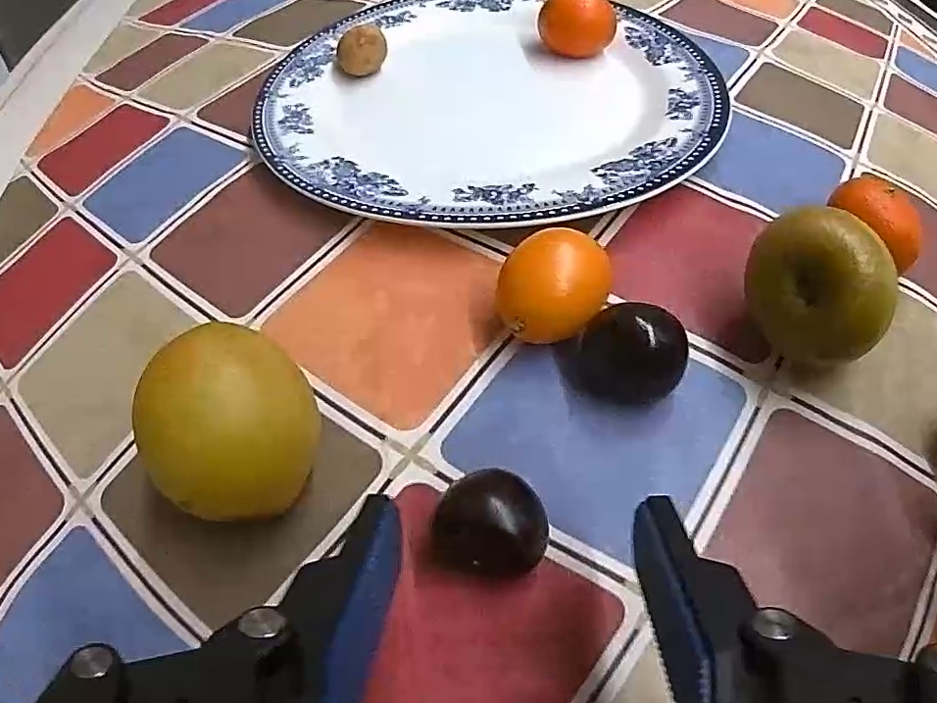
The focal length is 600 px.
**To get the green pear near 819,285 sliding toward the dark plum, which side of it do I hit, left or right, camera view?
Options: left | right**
right

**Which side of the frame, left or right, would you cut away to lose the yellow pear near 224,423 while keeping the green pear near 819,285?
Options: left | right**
left

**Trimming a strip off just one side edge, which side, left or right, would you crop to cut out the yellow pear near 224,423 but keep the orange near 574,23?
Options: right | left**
left

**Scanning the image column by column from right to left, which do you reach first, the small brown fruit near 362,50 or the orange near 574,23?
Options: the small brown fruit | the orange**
the orange

